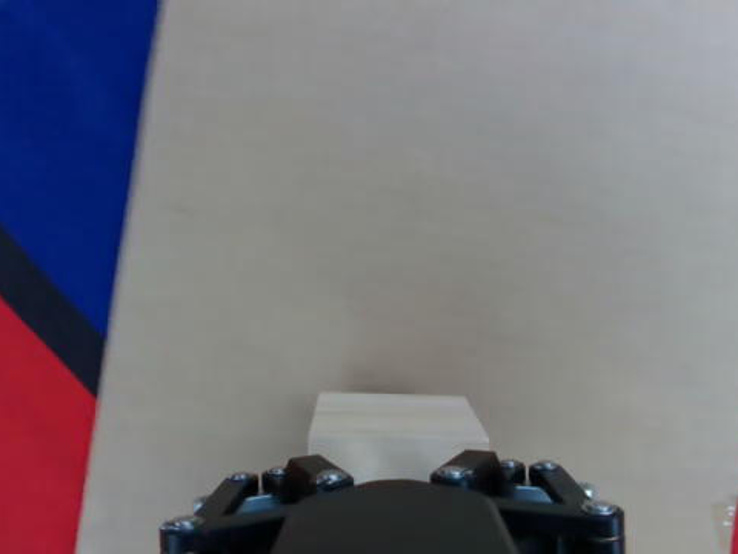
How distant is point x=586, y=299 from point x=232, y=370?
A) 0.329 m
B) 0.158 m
B) 0.158 m
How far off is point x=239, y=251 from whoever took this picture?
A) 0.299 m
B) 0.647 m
A) 0.299 m
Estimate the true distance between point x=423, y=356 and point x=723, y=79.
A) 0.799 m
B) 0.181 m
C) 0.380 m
B) 0.181 m
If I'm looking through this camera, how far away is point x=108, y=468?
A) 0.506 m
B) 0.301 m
B) 0.301 m
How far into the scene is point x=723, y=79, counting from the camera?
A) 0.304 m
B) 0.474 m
A) 0.304 m
